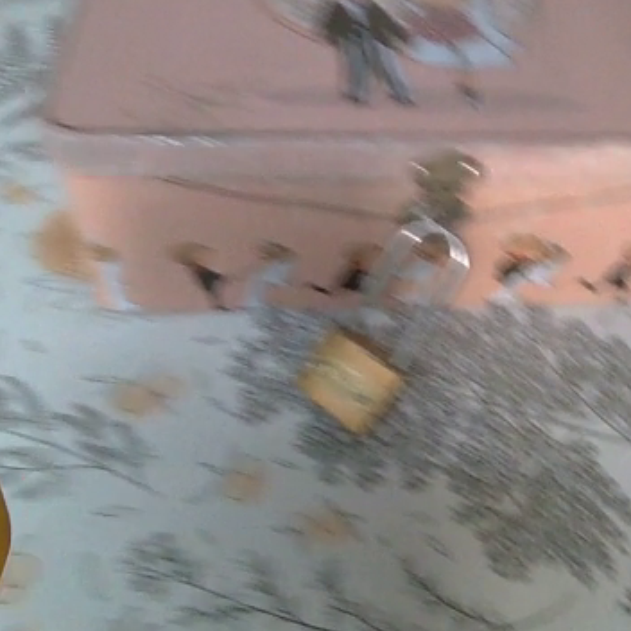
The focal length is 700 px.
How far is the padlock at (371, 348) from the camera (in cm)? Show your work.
True size ≈ 7.2 cm
Endpoints: (328, 413), (451, 232)
Size in the image = √((451 − 328)² + (413 − 232)²) = 219 px
Depth = focal length × true size / size in the image = 700 × 7.2 / 219 = 23.0 cm
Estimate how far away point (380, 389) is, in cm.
22.5
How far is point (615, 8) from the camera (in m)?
0.279
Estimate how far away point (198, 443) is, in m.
0.227
